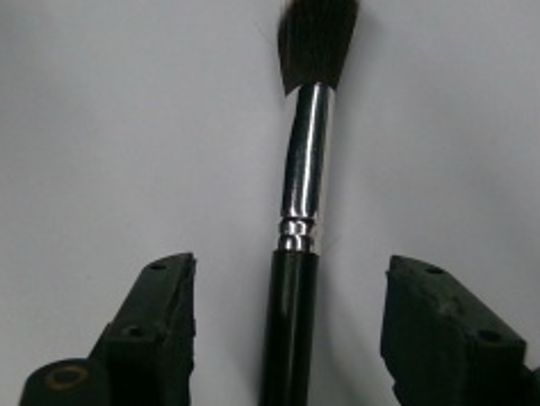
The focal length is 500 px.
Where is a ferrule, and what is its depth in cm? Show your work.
Position in the image: (304, 195)
Edge pixels: (297, 249), (312, 85)
Span in pixels = √((312 − 297)² + (249 − 85)²) = 165 px
Real span ≈ 4.6 cm
Distance = focal length × real span ÷ span in pixels = 500 × 4.6 ÷ 165 = 13.9 cm
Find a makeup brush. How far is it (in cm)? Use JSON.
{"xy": [317, 23], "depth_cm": 13.5}
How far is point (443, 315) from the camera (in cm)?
7.4
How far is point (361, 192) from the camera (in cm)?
13.9
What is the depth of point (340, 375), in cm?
12.7
